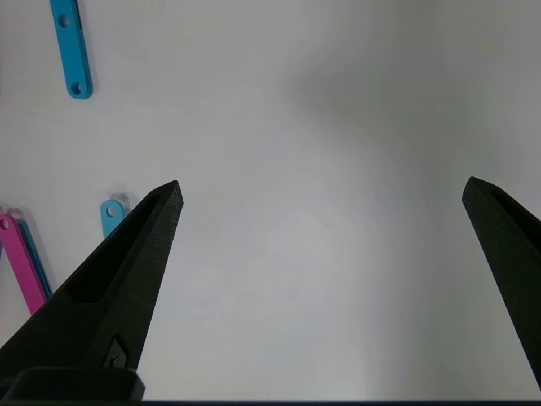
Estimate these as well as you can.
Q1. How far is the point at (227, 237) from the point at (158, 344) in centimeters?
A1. about 12.6 centimeters

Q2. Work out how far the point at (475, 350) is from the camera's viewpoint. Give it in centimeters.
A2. about 27.6 centimeters

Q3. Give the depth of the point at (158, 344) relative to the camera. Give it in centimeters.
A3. about 34.2 centimeters

